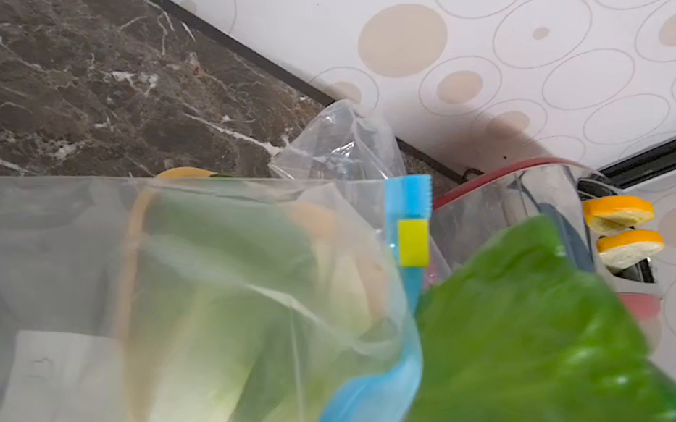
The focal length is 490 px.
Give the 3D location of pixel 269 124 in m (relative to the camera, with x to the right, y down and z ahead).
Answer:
(-0.077, -0.087, 0.525)

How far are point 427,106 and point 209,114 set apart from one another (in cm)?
33.0

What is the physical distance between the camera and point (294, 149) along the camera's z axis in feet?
1.59

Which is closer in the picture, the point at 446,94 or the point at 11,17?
the point at 11,17

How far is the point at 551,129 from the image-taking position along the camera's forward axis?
2.393 ft

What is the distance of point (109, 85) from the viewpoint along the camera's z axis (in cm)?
40.9

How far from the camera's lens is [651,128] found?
28.48 inches

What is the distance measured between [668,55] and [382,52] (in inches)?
13.34

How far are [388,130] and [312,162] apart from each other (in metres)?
0.13

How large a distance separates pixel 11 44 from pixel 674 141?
2.728 ft

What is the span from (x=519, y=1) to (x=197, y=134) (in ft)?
1.22

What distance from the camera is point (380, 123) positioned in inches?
21.83

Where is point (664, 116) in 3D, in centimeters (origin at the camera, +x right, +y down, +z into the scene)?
(44.7, -12.1, 70.3)

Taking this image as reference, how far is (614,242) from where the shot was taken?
1.686ft

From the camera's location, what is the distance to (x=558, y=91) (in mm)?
665

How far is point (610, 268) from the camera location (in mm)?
546

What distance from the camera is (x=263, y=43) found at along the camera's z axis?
58.1cm

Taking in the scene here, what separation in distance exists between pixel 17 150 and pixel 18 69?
0.216 feet

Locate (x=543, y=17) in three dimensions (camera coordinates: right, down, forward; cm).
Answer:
(22.8, -20.3, 56.4)
